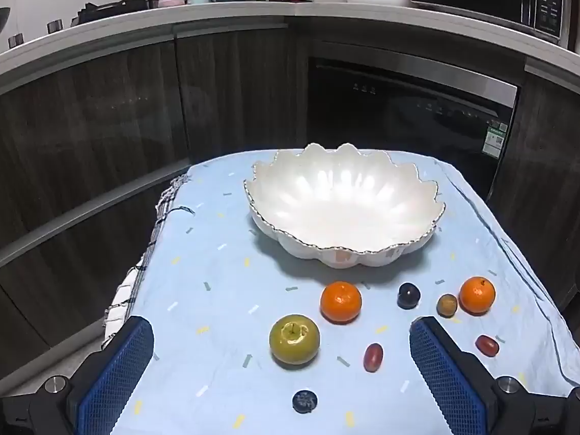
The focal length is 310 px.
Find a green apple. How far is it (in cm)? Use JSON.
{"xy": [294, 340], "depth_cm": 26.8}
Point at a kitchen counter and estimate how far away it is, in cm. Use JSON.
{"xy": [235, 17], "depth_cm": 63.3}
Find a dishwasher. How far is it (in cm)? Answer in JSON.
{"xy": [408, 113], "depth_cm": 67.6}
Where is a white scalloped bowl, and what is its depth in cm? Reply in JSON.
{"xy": [344, 205], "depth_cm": 49.5}
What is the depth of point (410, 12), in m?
0.504
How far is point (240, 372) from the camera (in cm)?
27.9
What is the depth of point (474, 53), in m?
0.476
